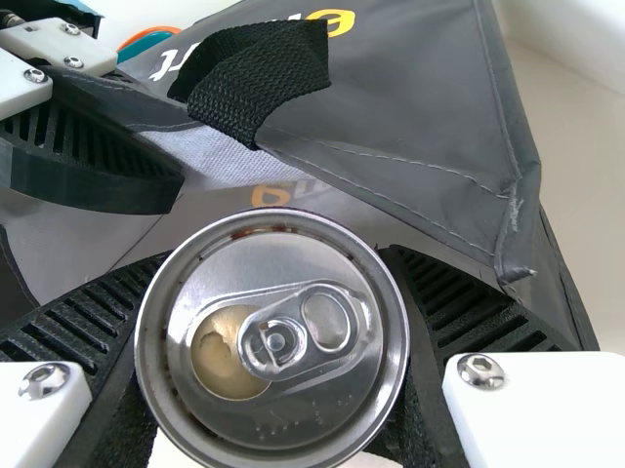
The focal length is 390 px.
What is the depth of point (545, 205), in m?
0.309
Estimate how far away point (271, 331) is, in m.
0.079
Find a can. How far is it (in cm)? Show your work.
Location: (271, 345)
Endpoints: (135, 337), (407, 337)
Size in the image = 407 − 135 = 272 px
Actual size ≈ 5.5 cm
Depth = focal length × actual size ÷ size in the image = 390 × 5.5 ÷ 272 = 7.9 cm
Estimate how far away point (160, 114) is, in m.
0.158
